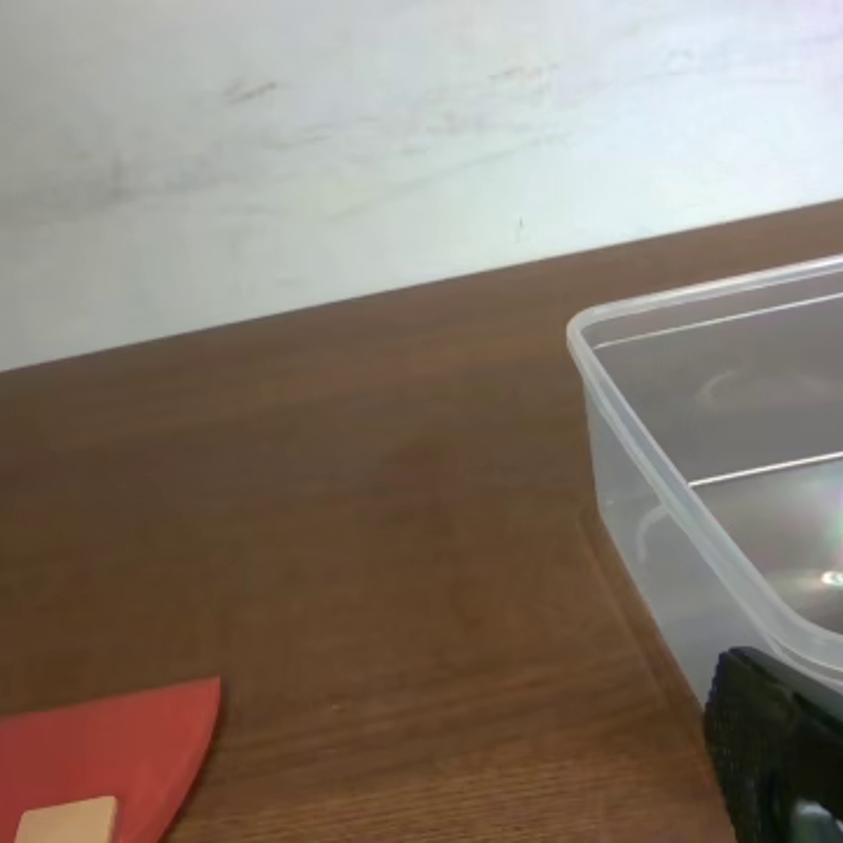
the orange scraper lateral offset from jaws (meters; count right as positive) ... -0.096
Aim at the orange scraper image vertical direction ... down
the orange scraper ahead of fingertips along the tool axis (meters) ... 0.125
